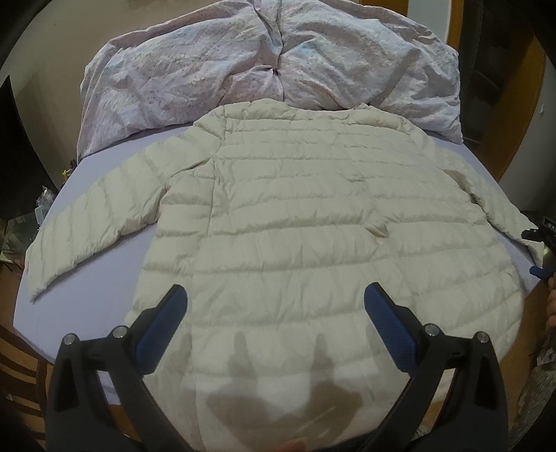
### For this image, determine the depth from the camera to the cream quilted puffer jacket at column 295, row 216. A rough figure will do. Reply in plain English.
Along the camera's viewing axis, the cream quilted puffer jacket at column 295, row 216 is 22cm out.

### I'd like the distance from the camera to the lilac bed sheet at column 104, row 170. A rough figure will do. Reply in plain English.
Seen from the camera, the lilac bed sheet at column 104, row 170 lies at a depth of 34cm.

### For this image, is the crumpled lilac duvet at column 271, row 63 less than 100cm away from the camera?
yep

